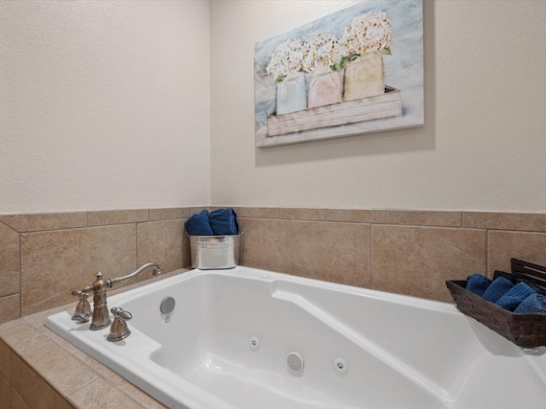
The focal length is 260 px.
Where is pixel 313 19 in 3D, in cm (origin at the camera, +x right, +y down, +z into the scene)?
(20, -90, 127)

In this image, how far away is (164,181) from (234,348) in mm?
890

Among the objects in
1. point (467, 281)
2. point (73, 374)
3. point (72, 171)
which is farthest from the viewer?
point (72, 171)

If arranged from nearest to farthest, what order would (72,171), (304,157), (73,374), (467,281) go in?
(73,374) → (467,281) → (72,171) → (304,157)

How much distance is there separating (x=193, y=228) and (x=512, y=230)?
1324 millimetres

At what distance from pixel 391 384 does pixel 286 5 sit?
5.66 ft

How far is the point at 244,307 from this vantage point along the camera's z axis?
1.23m

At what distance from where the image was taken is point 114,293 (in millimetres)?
1055

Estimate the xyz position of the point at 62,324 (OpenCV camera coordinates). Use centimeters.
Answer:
(-63, 36, 78)

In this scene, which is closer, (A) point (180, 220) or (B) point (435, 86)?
(B) point (435, 86)

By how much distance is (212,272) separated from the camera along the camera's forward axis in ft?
4.34

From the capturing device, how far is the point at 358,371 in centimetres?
94

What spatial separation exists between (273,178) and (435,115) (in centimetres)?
76

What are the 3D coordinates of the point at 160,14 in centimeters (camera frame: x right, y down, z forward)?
(-57, -97, 134)

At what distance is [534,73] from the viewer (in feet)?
2.87

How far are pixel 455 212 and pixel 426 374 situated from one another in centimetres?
57

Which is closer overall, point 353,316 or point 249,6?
point 353,316

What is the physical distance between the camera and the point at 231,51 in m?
1.54

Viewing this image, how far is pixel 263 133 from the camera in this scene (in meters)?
1.40

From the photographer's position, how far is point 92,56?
1072 mm

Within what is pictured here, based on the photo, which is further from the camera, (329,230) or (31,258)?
(329,230)

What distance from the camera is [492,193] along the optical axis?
3.07ft

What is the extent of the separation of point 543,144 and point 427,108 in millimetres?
376
